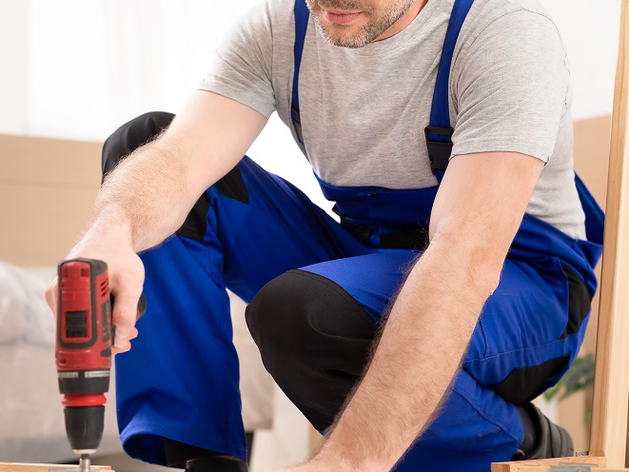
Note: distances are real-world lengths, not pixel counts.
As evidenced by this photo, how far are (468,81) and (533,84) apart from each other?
103 millimetres

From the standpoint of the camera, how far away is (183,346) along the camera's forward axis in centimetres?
142

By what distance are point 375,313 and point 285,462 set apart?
4.27ft

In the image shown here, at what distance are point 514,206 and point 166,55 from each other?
2.67m

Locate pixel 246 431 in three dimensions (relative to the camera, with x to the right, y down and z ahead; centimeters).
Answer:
(-18, 52, 259)

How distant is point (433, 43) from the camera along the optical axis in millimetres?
1413

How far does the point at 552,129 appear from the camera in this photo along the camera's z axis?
1.23 m

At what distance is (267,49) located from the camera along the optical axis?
4.99ft

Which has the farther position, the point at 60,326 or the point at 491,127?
the point at 491,127

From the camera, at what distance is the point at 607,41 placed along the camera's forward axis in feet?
10.1

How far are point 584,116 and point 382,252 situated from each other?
1.85m

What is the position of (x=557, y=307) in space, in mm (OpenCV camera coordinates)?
(352, 104, 1424)

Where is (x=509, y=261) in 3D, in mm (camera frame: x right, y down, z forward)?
(291, 37, 1463)

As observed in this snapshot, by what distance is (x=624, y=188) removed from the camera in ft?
3.99

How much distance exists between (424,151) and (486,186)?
289mm

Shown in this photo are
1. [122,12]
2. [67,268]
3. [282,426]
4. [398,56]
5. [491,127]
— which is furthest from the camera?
[122,12]

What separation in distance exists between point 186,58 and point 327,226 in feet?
7.01

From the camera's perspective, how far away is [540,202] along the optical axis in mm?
1466

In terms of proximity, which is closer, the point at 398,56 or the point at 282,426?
the point at 398,56

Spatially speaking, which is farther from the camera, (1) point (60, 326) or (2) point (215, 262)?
(2) point (215, 262)

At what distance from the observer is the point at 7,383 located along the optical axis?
6.50ft

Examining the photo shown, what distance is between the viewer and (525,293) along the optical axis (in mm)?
1378

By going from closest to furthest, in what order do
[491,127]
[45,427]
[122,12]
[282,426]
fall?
[491,127] < [45,427] < [282,426] < [122,12]
